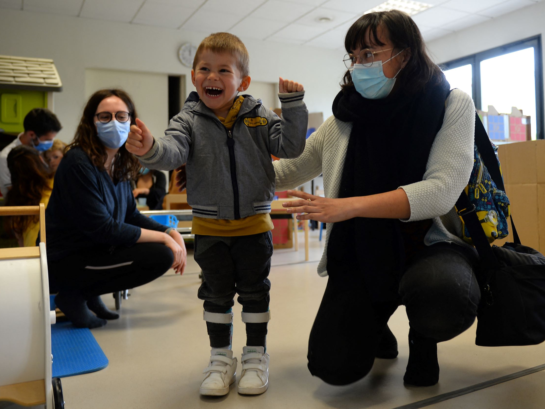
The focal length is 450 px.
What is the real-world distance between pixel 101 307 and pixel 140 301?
374 mm

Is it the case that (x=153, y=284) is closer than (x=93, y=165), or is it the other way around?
(x=93, y=165)

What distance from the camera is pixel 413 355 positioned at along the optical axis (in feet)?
4.10

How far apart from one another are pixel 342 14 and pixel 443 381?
17.8 feet

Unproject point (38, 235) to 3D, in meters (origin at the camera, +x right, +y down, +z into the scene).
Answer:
(-1.26, 0.17, 2.43)

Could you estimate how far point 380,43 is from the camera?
4.00 feet

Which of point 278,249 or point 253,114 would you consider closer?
point 253,114

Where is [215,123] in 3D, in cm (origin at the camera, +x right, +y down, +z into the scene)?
(-16, -23, 129)

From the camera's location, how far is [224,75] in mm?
1250

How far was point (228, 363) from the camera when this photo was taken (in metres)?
1.26

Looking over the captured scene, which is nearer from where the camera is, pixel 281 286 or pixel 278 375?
pixel 278 375

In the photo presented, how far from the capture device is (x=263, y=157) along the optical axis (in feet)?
4.27

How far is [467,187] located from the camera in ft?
3.93

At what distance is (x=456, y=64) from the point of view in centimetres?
660

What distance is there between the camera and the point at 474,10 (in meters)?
5.66

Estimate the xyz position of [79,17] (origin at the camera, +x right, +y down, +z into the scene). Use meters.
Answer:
(-2.42, -2.35, 5.67)

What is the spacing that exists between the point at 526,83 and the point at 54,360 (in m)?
6.03

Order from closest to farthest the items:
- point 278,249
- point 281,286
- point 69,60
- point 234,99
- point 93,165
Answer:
point 234,99 → point 93,165 → point 281,286 → point 278,249 → point 69,60

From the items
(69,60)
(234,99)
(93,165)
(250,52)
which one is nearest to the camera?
(234,99)

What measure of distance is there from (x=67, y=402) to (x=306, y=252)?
2.76 meters

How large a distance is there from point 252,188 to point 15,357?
0.69m

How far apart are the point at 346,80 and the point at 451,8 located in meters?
5.11

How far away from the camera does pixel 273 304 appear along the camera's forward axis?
226cm
